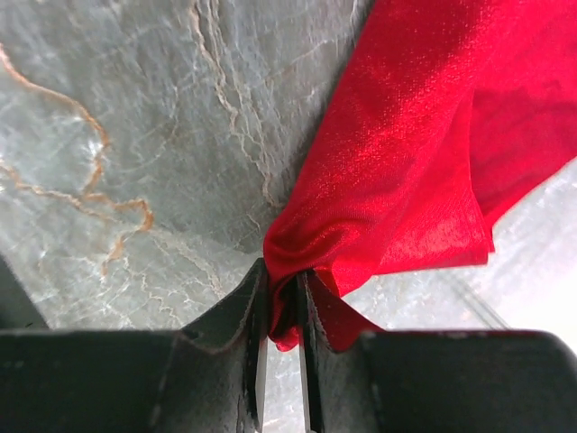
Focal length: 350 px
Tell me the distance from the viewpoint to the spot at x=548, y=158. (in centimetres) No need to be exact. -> 21 cm
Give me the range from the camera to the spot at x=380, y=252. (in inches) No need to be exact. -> 6 in
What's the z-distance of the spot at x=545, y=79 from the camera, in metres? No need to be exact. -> 0.16 m
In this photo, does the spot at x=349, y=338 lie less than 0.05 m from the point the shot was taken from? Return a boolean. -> False
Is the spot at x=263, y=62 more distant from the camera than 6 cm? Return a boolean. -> True
